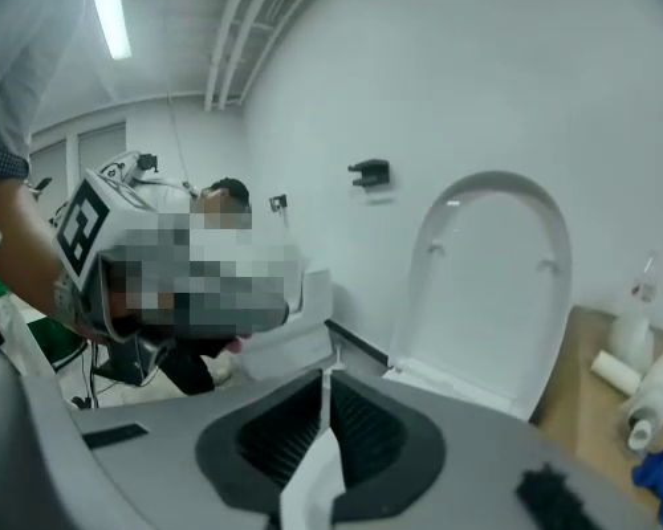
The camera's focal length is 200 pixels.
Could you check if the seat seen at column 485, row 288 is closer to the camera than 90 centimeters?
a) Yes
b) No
a

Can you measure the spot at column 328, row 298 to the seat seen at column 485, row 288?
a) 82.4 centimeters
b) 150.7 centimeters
a

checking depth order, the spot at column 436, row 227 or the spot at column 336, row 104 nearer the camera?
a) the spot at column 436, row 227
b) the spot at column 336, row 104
a

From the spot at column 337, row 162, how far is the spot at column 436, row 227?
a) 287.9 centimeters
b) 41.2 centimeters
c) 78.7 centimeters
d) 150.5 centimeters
c

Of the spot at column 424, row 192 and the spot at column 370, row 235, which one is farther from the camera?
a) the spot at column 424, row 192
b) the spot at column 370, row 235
b

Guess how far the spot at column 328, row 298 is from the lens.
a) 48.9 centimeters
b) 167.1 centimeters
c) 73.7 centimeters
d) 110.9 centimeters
d

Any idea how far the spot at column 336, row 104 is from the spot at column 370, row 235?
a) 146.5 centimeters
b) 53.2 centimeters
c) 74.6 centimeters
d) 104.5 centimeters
c

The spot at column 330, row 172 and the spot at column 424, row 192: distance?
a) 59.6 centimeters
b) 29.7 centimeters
a

